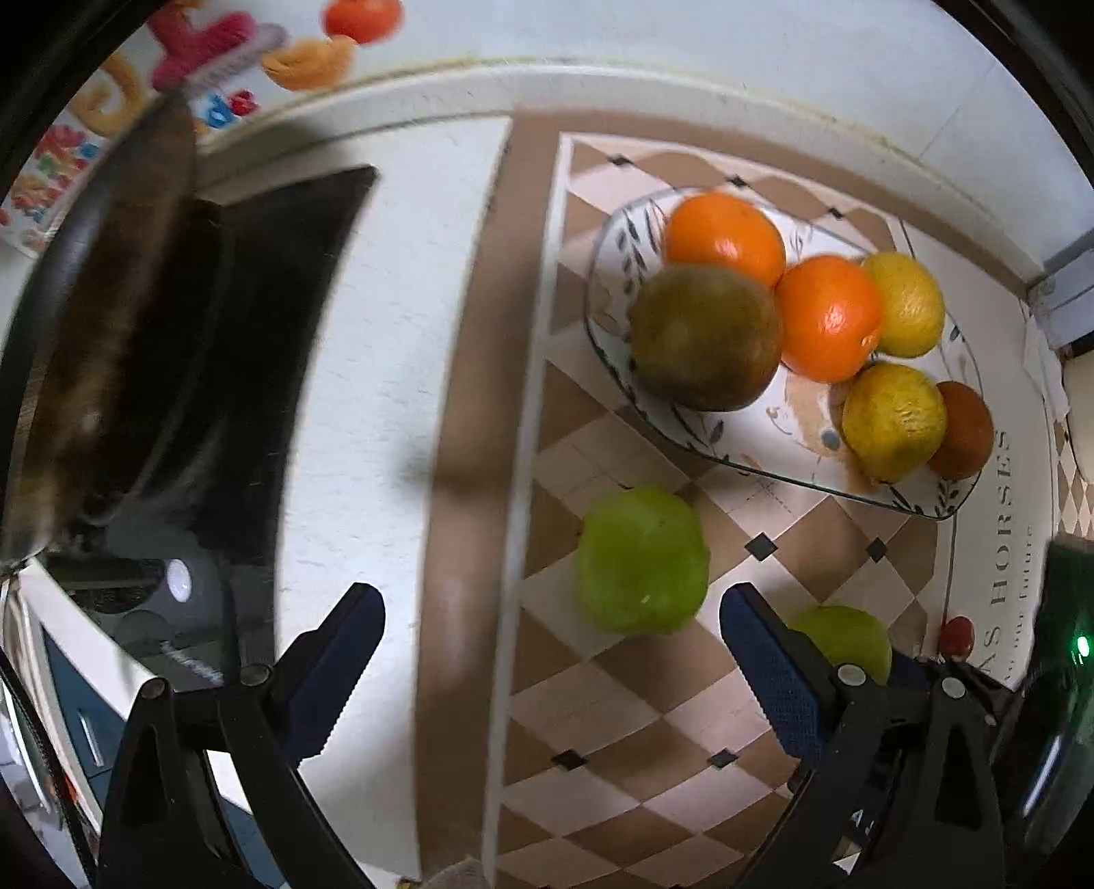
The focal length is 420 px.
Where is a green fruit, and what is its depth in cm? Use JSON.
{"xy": [643, 556], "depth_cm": 14.6}
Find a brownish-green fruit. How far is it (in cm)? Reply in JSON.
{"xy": [704, 325], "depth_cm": 13.9}
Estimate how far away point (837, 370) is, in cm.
15.6
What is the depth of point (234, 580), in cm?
19.3
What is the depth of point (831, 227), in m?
0.216
